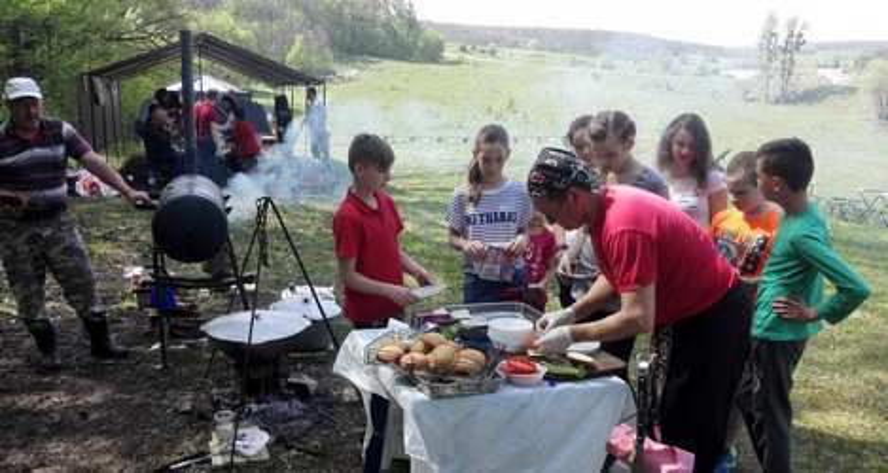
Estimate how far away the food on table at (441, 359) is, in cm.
247.1
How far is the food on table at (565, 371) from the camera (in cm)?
261.5
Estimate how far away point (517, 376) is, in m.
2.547
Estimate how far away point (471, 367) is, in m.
2.469
